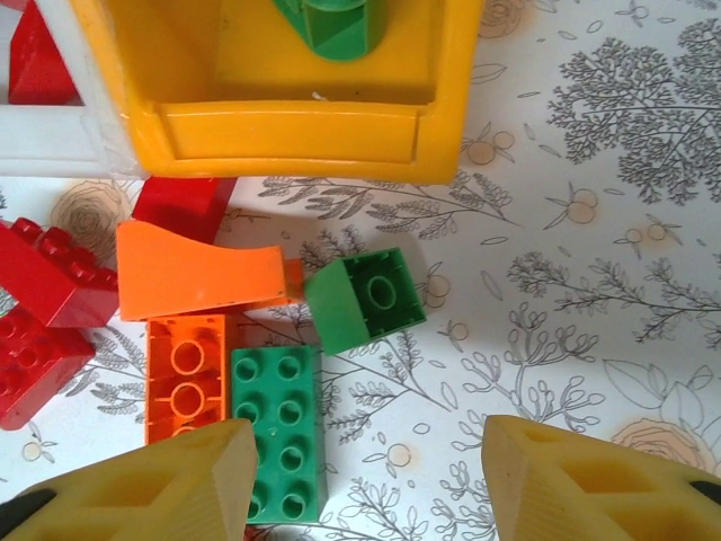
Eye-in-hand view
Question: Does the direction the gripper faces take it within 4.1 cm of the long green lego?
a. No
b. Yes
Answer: a.

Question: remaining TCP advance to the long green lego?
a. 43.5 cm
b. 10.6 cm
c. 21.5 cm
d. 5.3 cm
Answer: d.

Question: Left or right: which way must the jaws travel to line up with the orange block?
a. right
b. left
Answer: b.

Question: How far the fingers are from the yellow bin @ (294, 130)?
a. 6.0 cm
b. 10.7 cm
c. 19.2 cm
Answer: b.

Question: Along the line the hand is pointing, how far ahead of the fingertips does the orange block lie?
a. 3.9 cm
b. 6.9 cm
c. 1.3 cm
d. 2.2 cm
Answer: b.

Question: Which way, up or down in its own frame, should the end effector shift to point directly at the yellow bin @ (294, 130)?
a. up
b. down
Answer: a.

